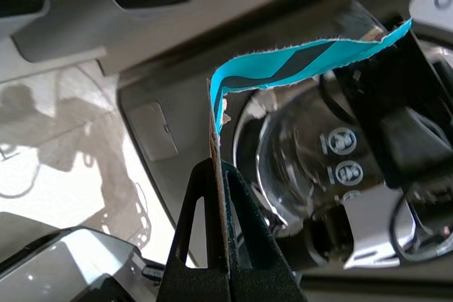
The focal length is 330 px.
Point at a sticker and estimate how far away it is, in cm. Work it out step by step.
Pixel: (349, 173)
Edges: (349, 161), (349, 186)
Span in the image = 186 - 161 = 25 px
Actual span ≈ 5.2 cm
Depth = focal length · actual span / span in the image = 330 · 5.2 / 25 = 68.6 cm
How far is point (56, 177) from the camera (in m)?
0.807
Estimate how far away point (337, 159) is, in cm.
65.2
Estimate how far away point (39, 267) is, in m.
0.483
